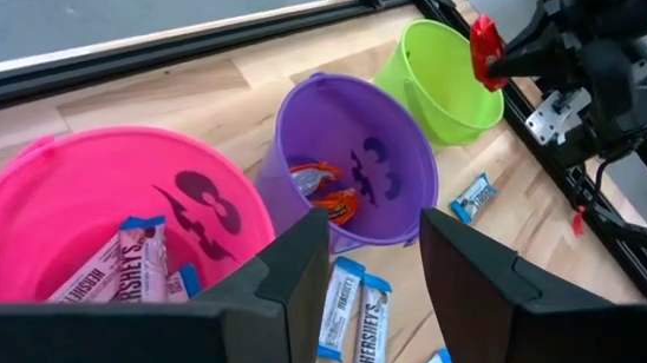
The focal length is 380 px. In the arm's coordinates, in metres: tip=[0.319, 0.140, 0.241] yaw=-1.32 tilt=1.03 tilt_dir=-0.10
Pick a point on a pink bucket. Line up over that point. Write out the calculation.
Pink bucket: at (31, 196)
Going straight down, the gripper lands at: (196, 337)
Error right in the image ≈ -0.114 m
Error up in the image ≈ 0.049 m
Image right, in the arm's axes = (cos(yaw), sin(yaw)) = (cos(-1.32), sin(-1.32)) = (0.248, -0.969)
Image up, in the arm's axes = (-sin(yaw), cos(yaw)) = (0.969, 0.248)
Move = error right × image right + error up × image up = -0.114 × (0.248, -0.969) + 0.049 × (0.969, 0.248) = (0.019, 0.123) m
Goal = tip + move = (0.319, 0.140) + (0.019, 0.123) = (0.338, 0.263) m
Distance to move = √(0.019² + 0.123²) = 0.124 m
Lined up already (within 0.02 m)? 0.124 ≥ 0.02, so no
